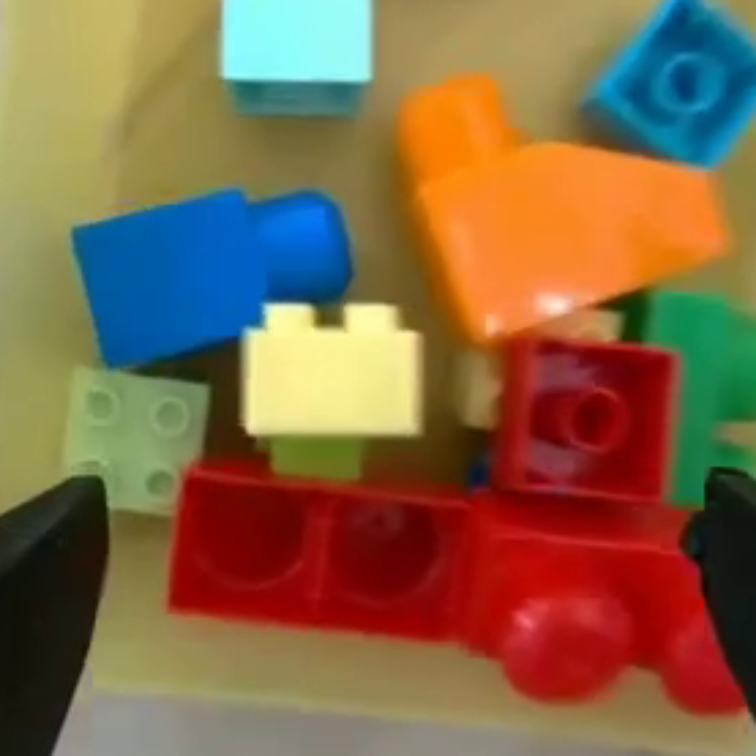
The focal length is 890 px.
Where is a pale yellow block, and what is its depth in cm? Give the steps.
Position in the image: (337, 369)
Edges: (241, 372), (421, 372)
Apparent span = 421 - 241 = 180 px
True span: about 3.4 cm
Depth = focal length * true span / apparent span = 890 * 3.4 / 180 = 16.8 cm
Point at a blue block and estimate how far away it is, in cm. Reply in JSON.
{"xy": [189, 277], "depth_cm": 19.6}
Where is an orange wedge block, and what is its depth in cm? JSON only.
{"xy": [558, 225], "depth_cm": 19.5}
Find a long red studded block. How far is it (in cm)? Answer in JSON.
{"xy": [380, 563], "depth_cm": 19.8}
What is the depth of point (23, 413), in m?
0.229
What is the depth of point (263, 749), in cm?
23.6
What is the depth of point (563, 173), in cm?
19.4
